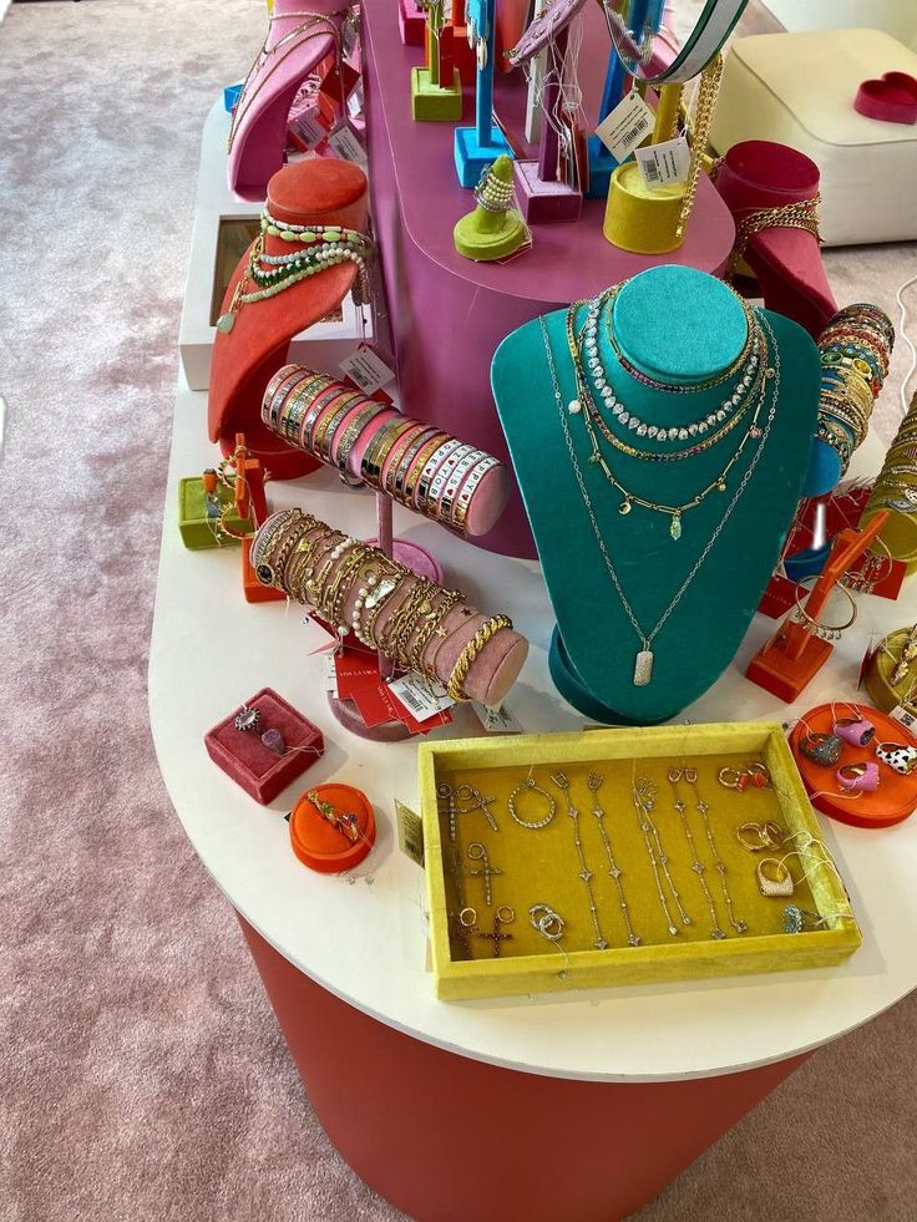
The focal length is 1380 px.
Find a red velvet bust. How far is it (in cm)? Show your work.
Position in the image: (282, 310)
Opposite edges: (229, 452), (329, 158)
Span in pixels = √((329 - 229)² + (452 - 158)²) = 311 px
Actual span ≈ 22.5 cm
Depth = focal length × actual span / span in pixels = 1380 × 22.5 / 311 = 99.8 cm
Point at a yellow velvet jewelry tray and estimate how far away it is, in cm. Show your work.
Position in the image: (639, 891)
Opposite edges: (426, 861), (834, 868)
Span in pixels = √((834 - 426)² + (868 - 861)²) = 408 px
Actual span ≈ 25.4 cm
Depth = focal length × actual span / span in pixels = 1380 × 25.4 / 408 = 85.9 cm
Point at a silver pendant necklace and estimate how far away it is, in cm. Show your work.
Position in the image: (673, 603)
Opposite edges: (633, 683), (763, 317)
Span in pixels = √((763 - 633)² + (683 - 317)²) = 388 px
Actual span ≈ 25.6 cm
Depth = focal length × actual span / span in pixels = 1380 × 25.6 / 388 = 91.1 cm
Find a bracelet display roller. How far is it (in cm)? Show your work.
Position in the image: (388, 607)
Opposite edges: (258, 532), (515, 679)
Span in pixels = √((515 - 258)² + (679 - 532)²) = 296 px
Actual span ≈ 19.0 cm
Depth = focal length × actual span / span in pixels = 1380 × 19.0 / 296 = 88.6 cm
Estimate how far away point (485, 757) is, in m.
0.890
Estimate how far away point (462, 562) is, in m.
1.070
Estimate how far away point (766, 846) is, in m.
0.882
